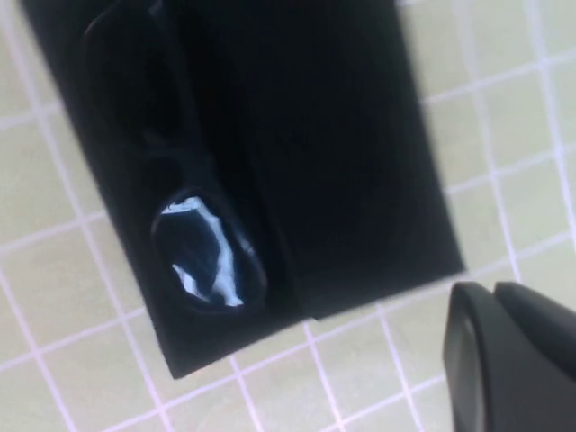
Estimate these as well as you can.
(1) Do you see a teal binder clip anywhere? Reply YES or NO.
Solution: NO
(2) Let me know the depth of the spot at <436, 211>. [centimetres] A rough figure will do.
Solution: 23 centimetres
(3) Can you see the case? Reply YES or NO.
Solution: YES
